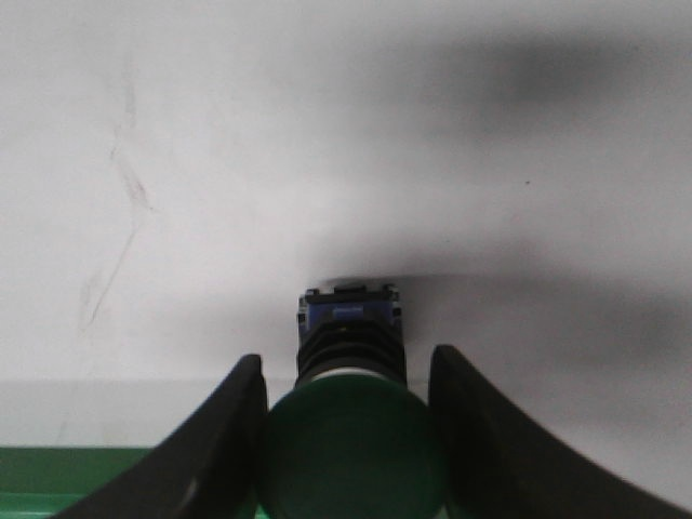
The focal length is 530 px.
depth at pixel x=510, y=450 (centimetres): 7.5
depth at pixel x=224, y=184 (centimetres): 17.0
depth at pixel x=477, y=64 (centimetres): 16.1
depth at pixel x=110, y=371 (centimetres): 18.0
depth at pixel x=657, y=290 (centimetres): 17.2
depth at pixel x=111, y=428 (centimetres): 18.2
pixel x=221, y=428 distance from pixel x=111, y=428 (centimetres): 12.1
